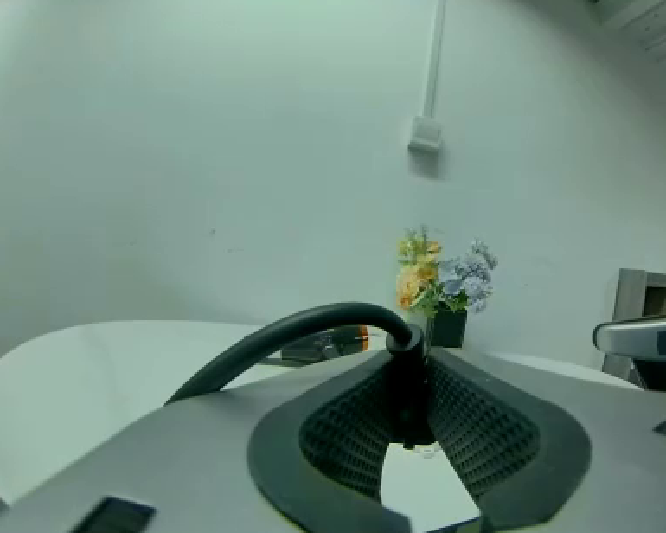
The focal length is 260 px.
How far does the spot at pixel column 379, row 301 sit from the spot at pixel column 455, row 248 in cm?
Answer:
27.9cm
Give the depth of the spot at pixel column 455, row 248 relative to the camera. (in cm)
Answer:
72.0cm
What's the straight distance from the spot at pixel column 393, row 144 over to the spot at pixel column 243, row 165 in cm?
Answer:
43.1cm
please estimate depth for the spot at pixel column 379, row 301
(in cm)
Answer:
74.1cm
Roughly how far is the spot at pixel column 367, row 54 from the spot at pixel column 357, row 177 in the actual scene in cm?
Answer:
41.0cm
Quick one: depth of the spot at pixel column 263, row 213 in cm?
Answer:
72.2cm
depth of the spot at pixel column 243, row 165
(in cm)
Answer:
70.9cm
